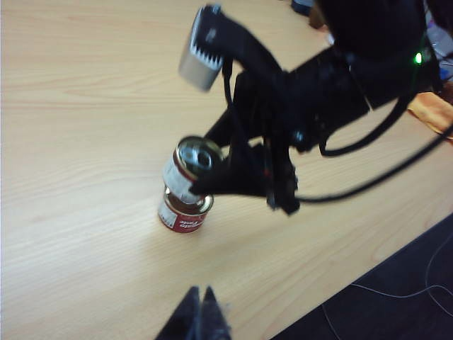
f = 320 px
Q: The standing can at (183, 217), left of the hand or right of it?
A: left
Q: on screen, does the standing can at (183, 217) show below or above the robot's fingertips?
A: above
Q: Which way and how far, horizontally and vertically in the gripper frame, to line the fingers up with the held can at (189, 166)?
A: left by 0.031 meters, down by 0.056 meters
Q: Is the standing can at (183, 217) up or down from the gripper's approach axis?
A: down
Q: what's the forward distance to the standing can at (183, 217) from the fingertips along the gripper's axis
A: roughly 0.202 meters
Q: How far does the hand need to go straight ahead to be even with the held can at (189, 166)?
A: roughly 0.187 meters
